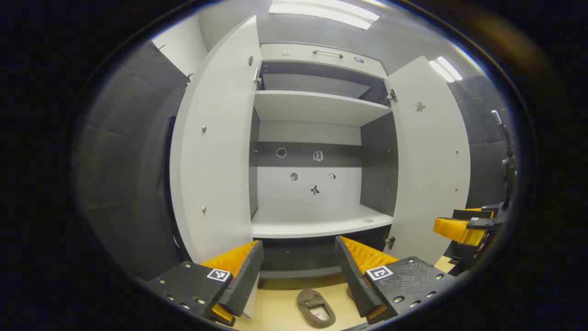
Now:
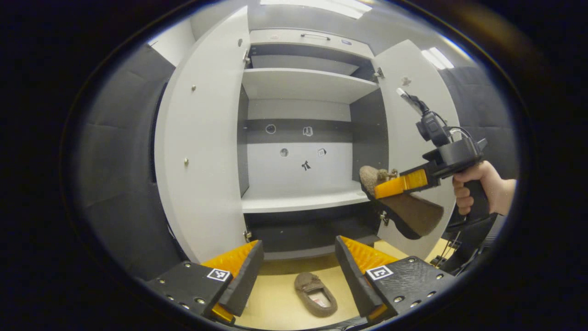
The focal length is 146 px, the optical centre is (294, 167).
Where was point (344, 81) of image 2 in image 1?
[356, 105]
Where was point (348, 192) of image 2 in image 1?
[356, 219]
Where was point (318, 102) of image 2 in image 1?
[329, 125]
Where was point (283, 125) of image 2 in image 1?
[294, 148]
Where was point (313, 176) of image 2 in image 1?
[322, 201]
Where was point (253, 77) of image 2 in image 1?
[264, 99]
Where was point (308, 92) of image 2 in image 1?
[320, 115]
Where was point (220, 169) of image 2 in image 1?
[232, 204]
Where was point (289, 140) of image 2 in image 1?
[299, 165]
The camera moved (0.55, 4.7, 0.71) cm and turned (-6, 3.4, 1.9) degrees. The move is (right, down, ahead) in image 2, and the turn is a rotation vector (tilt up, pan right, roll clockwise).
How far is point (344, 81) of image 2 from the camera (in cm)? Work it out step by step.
In image 1: (356, 105)
Lens distortion: too large to triangulate
Depth ≈ 39.9 cm
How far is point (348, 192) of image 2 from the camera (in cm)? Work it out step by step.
In image 1: (356, 219)
Lens distortion: too large to triangulate
Depth ≈ 43.6 cm
